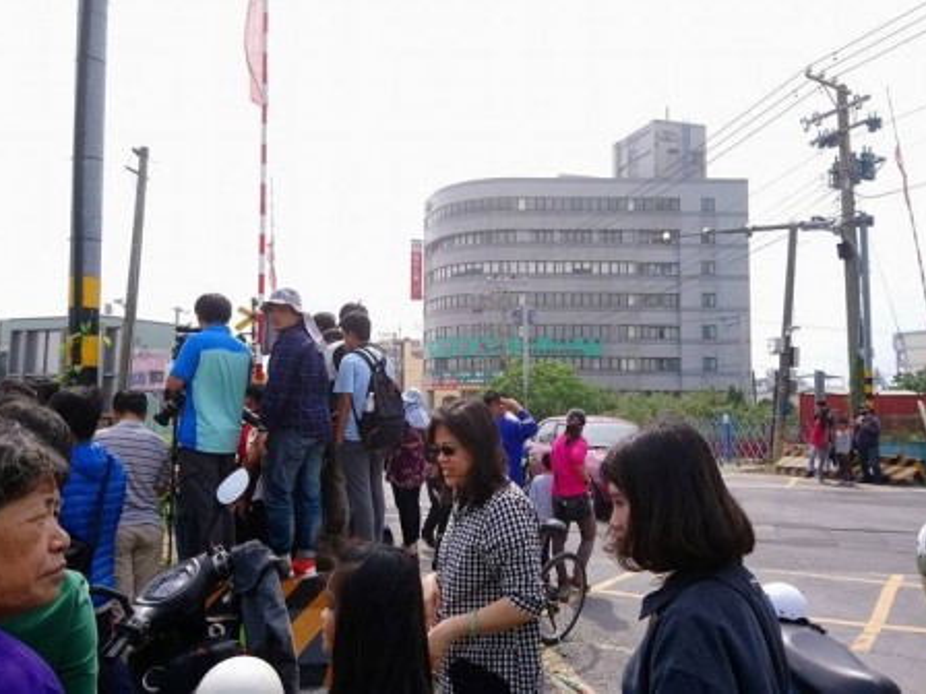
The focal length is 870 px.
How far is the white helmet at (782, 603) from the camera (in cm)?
305.1
